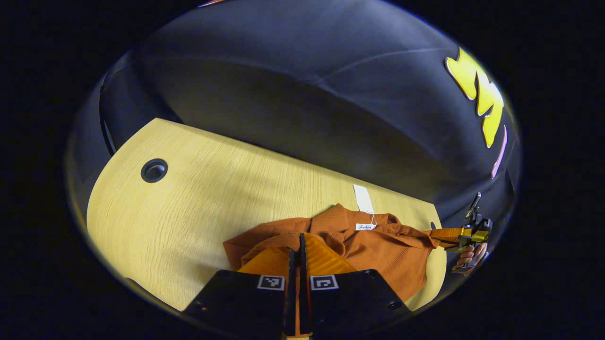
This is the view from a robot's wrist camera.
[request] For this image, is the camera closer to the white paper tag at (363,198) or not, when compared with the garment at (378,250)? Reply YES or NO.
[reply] NO
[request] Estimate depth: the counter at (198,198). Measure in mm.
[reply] Close to 176 millimetres.
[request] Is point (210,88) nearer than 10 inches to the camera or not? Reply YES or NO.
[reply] YES
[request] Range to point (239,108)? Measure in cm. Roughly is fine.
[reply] The camera is 19 centimetres from point (239,108).
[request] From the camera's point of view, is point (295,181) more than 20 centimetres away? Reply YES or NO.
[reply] YES
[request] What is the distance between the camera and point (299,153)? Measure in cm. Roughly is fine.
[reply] Around 28 centimetres.
